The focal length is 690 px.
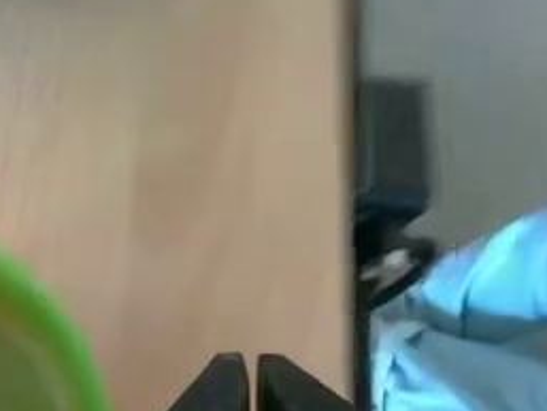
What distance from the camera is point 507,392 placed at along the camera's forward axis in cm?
68.0

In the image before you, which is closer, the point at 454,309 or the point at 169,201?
the point at 169,201

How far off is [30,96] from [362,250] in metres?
0.121

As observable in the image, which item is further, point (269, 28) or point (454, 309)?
point (454, 309)

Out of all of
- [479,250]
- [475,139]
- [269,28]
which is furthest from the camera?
[475,139]

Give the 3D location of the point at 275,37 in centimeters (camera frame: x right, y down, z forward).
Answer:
(0.0, -5.7, 24.2)

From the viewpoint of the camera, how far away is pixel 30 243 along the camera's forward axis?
206 mm

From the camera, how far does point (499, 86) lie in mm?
1186

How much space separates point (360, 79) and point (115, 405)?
0.430ft

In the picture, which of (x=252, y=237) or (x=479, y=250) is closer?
(x=252, y=237)

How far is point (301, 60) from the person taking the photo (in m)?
0.241

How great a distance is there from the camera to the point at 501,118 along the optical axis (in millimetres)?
1169

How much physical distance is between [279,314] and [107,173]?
0.070 m

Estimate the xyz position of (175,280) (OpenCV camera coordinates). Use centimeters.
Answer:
(-3.0, 2.3, 21.0)

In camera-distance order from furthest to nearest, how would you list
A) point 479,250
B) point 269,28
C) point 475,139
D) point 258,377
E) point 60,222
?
point 475,139 > point 479,250 > point 269,28 > point 60,222 > point 258,377

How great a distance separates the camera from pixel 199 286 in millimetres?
211

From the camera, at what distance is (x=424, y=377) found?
733mm

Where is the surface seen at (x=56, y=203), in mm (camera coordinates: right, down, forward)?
(-68, -1, 212)

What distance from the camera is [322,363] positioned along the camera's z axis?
20.9cm

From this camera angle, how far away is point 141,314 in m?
0.205

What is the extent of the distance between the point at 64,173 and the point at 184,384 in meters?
0.076

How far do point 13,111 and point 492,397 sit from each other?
591mm
